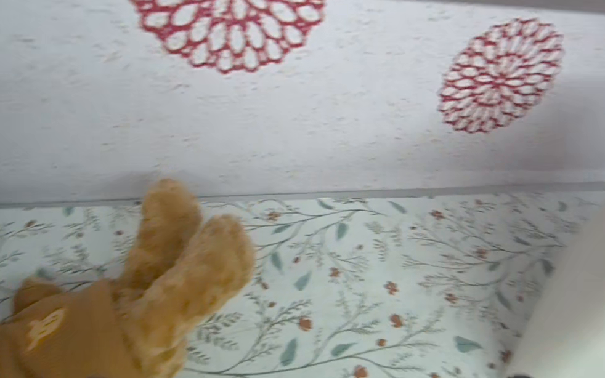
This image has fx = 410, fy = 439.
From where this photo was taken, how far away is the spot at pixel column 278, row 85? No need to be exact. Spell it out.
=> Nineteen inches
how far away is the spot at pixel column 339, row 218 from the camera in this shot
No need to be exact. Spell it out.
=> Twenty-two inches
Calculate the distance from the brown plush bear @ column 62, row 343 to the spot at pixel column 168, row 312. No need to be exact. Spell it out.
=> Three inches
